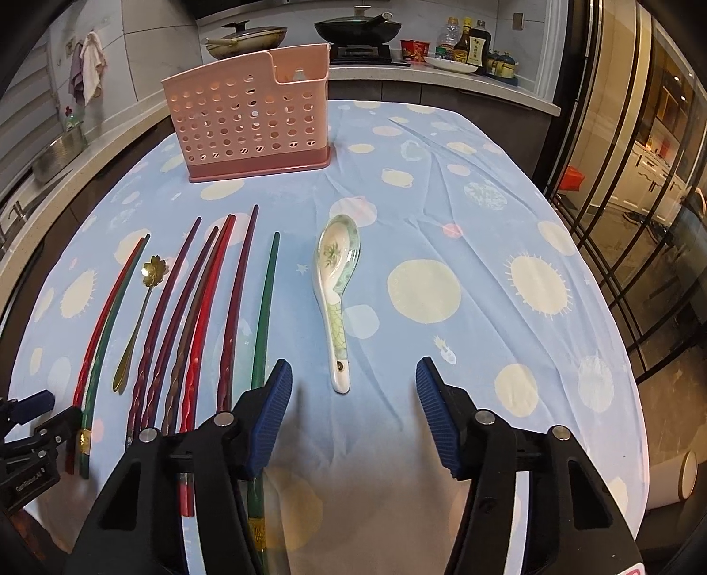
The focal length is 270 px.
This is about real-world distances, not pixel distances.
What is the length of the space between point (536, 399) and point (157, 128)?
0.994 meters

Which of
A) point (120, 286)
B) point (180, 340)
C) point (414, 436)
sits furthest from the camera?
point (120, 286)

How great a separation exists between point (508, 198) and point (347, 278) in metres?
0.217

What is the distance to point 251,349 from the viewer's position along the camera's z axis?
155 mm

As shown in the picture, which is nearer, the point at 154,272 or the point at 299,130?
the point at 154,272

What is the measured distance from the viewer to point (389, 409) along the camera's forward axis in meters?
0.136

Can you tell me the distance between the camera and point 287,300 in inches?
6.93

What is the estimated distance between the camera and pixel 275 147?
0.851 ft

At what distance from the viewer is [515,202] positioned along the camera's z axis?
10.09 inches

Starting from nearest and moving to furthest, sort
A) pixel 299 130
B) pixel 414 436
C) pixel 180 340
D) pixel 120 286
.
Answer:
pixel 414 436 < pixel 180 340 < pixel 120 286 < pixel 299 130

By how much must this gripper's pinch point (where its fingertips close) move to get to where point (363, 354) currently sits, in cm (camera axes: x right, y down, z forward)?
(0.4, -0.4, 2.5)

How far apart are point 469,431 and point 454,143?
15.95 inches

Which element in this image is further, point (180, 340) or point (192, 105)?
point (192, 105)

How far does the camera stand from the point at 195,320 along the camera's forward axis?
0.542ft

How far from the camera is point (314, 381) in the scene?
5.69 inches

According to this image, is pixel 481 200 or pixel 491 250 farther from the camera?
pixel 481 200

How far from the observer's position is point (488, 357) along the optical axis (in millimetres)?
153

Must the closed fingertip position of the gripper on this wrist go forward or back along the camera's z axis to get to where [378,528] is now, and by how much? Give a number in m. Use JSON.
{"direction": "back", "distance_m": 0.032}

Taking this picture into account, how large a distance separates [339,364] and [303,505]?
0.081m

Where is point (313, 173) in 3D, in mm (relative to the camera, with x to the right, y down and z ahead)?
(-44, -134, 273)

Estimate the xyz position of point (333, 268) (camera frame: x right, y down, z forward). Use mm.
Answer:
(-14, -19, 180)

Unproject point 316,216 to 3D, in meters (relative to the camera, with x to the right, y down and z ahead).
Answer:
(-0.033, -0.070, 0.228)

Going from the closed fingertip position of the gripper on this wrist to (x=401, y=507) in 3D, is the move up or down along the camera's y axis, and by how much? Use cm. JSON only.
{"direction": "down", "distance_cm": 6.6}

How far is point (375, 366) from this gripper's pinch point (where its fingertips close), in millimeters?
23

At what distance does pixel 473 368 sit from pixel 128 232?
35.8 cm

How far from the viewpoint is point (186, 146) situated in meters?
0.242

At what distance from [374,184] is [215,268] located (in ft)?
0.555
